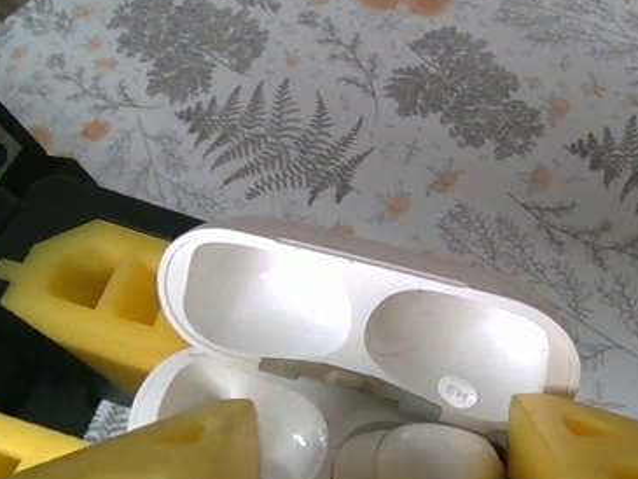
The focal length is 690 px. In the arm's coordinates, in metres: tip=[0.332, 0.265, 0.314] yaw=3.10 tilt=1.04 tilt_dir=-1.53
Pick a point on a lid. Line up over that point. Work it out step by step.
Lid: at (371, 336)
Spot straight below the gripper: (384, 429)
Gap right in the image ≈ 0.000 m
Gap up in the image ≈ 0.011 m
Image right, in the arm's axes = (cos(yaw), sin(yaw)) = (cos(3.10), sin(3.10)) = (-0.999, 0.042)
Image up, in the arm's axes = (-sin(yaw), cos(yaw)) = (-0.042, -0.999)
Move = gap right × image right + gap up × image up = 0.000 × (-0.999, 0.042) + 0.011 × (-0.042, -0.999) = (0.000, -0.011) m
Target = tip + move = (0.332, 0.265) + (0.000, -0.011) = (0.332, 0.254) m
Distance to move = √(0.000² + (-0.011)²) = 0.011 m
Lined up before moving (within 0.02 m)? 0.011 < 0.02, so yes
